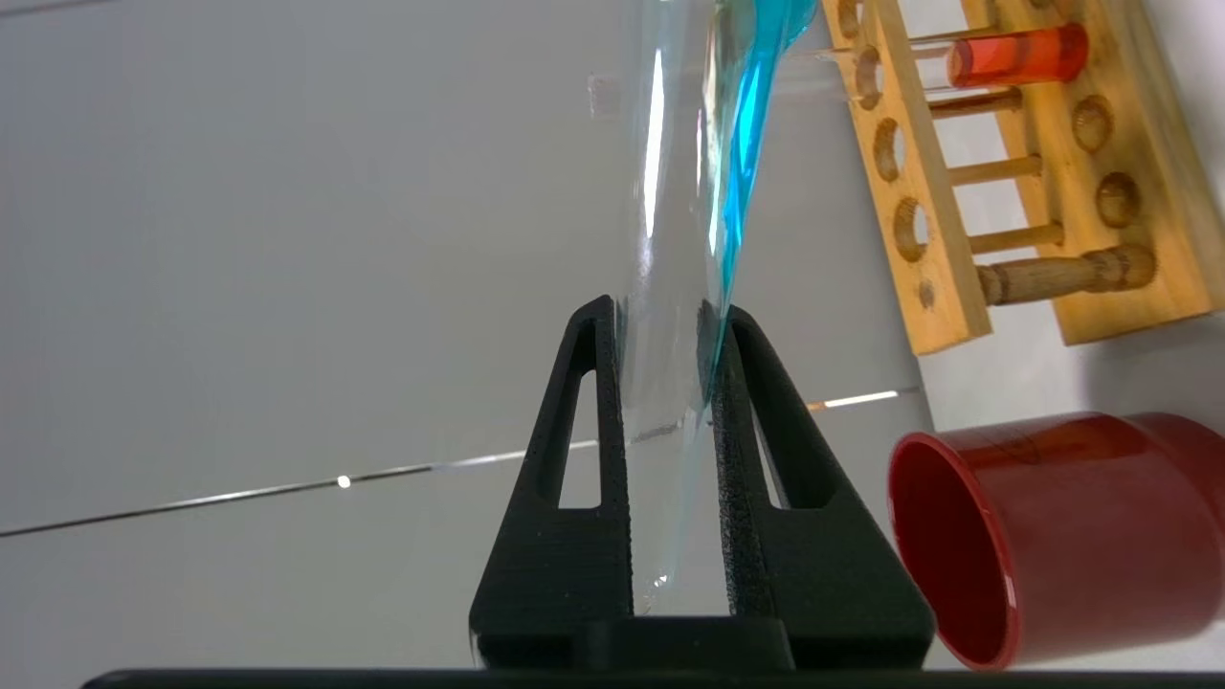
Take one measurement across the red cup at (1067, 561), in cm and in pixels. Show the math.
Real size ≈ 7.6 cm
Edge pixels: (1050, 417), (1078, 652)
Size in pixels = sqrt((1078 - 1050)^2 + (652 - 417)^2) = 237 px
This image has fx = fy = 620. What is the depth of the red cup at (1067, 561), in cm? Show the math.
Depth = focal length * real size / size in pixels = 620 * 7.6 / 237 = 19.9 cm
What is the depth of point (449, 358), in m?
0.433
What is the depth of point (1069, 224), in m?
0.234
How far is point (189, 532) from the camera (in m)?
0.425
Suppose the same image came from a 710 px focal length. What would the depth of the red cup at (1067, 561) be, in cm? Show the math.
Depth = focal length * real size / size in pixels = 710 * 7.6 / 237 = 22.8 cm
